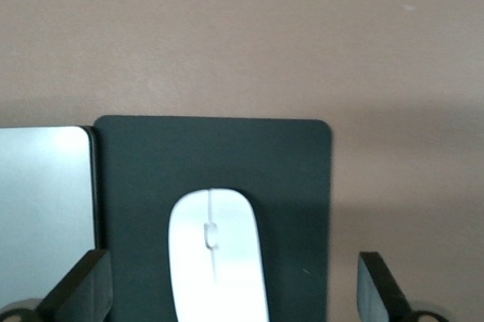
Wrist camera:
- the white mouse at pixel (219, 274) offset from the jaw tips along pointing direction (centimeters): 10.0
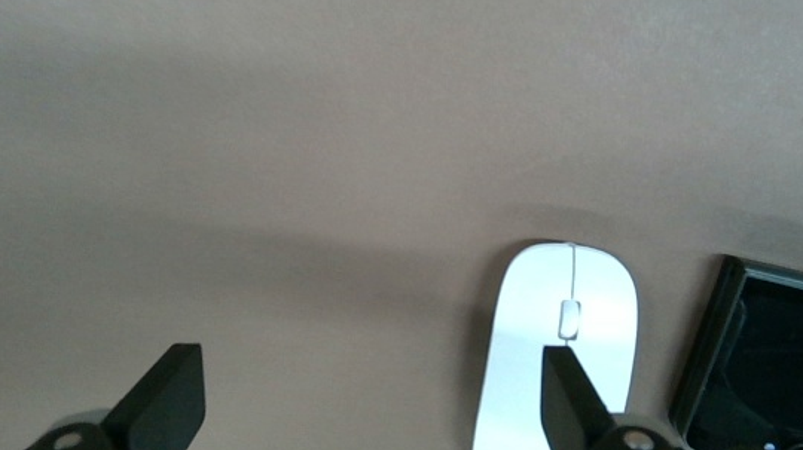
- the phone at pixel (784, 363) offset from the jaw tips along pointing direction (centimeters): 6.3
